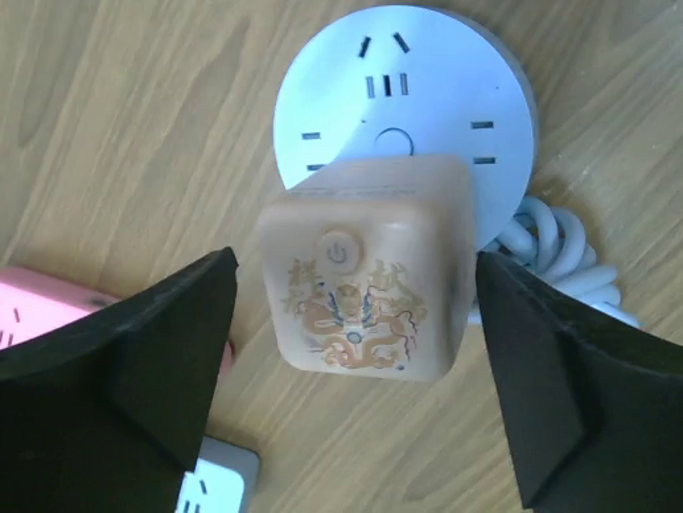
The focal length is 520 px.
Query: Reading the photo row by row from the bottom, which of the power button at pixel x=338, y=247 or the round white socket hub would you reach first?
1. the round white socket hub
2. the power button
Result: 2. the power button
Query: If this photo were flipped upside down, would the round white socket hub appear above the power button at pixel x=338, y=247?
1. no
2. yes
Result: 1. no
